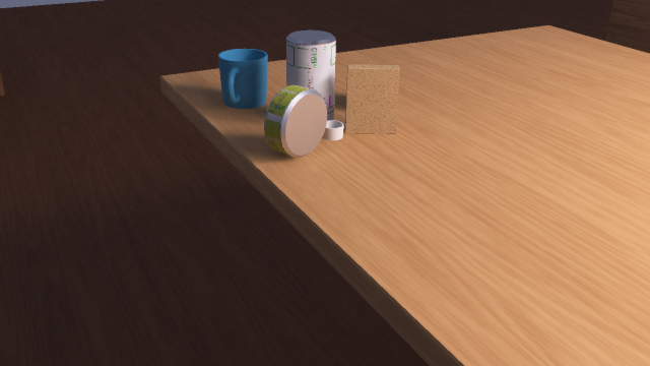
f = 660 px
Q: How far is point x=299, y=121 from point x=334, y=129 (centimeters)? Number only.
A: 8.6
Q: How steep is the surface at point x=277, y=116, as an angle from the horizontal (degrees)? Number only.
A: 65
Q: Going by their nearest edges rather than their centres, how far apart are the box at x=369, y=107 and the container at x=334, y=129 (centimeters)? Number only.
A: 0.7
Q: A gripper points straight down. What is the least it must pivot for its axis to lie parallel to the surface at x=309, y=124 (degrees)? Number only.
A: 0
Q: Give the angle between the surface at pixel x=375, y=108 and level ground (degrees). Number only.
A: 90
